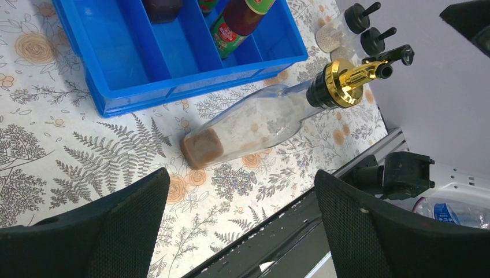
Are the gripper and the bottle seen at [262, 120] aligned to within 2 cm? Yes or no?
no
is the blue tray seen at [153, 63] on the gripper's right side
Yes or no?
no
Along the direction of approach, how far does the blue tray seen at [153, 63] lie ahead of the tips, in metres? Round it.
0.22 m in the pointing direction.
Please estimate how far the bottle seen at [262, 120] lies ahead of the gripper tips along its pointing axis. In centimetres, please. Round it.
Estimated 8 cm.
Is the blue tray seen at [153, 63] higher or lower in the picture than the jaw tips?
The blue tray seen at [153, 63] is higher in the picture.
